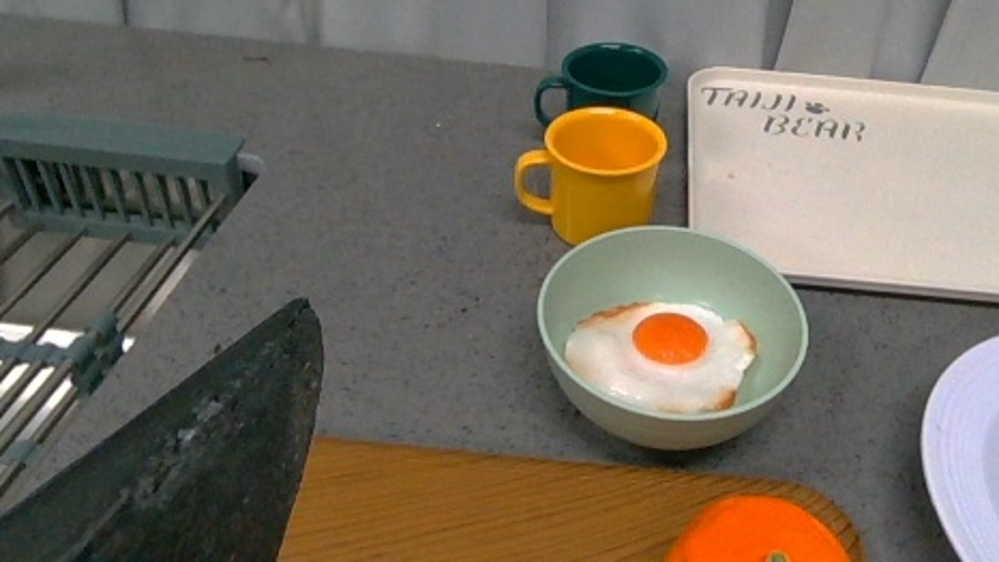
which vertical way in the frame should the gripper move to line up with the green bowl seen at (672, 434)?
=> down
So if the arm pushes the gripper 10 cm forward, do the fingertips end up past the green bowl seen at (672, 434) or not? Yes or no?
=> no
